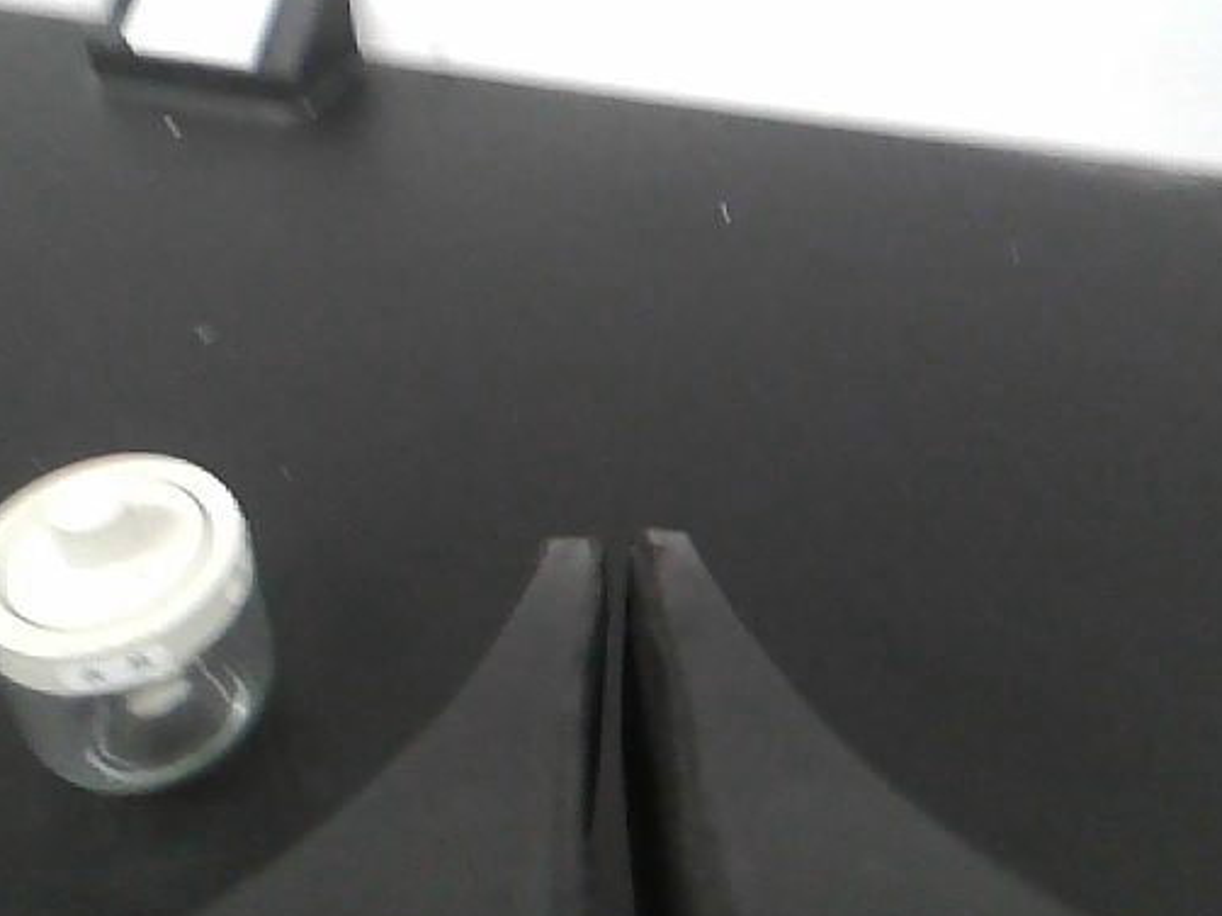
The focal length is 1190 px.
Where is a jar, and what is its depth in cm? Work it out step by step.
Location: (112, 620)
Opposite edges: (69, 465), (175, 783)
Apparent span = sqrt((175 - 69)^2 + (783 - 465)^2) = 335 px
Physical span ≈ 10.6 cm
Distance from the camera = focal length * physical span / apparent span = 1190 * 10.6 / 335 = 37.7 cm
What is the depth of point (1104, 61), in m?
0.70
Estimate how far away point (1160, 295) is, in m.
0.61
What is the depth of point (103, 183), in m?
0.69
